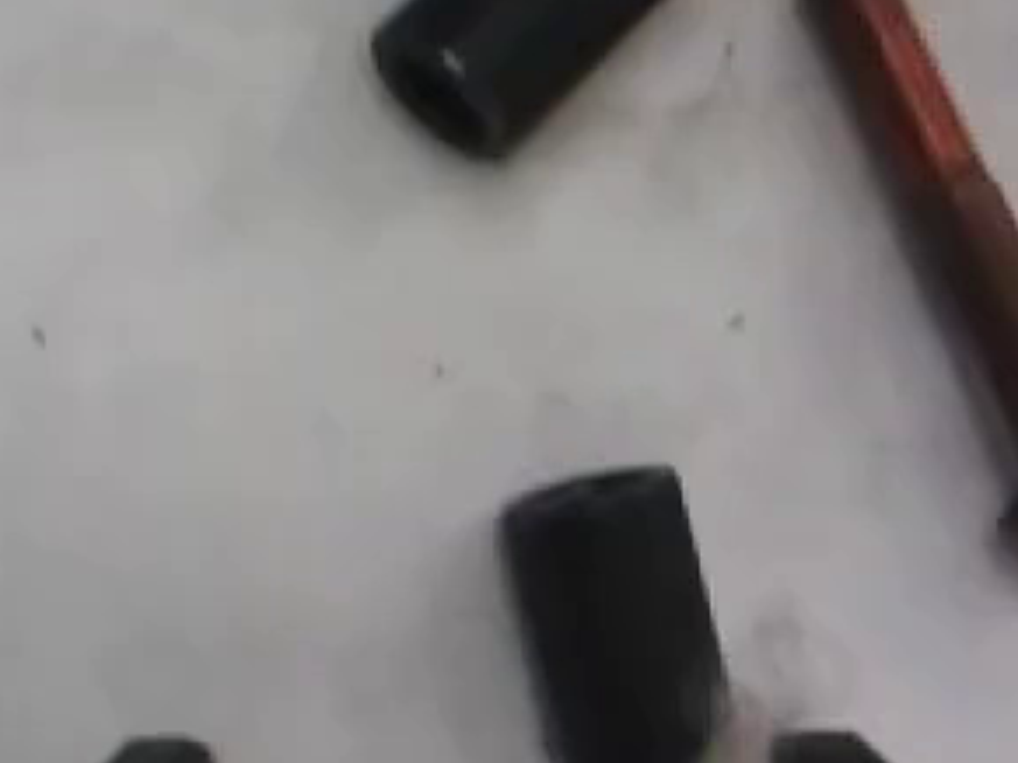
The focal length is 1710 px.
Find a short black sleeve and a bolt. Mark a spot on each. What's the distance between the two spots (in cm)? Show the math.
Short black sleeve: pixel (617, 652), depth ≈ 16.7 cm
Bolt: pixel (991, 271), depth ≈ 18.4 cm
Offset in the image plane ≈ 5.6 cm
Depth offset = 18.4 - 16.7 = 1.7 cm
Distance = √(offset in the image plane² + depth offset²) = √(5.6² + 1.7²) = 5.9 cm
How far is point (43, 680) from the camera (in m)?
0.170
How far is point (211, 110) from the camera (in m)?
0.173
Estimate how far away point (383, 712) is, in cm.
18.1
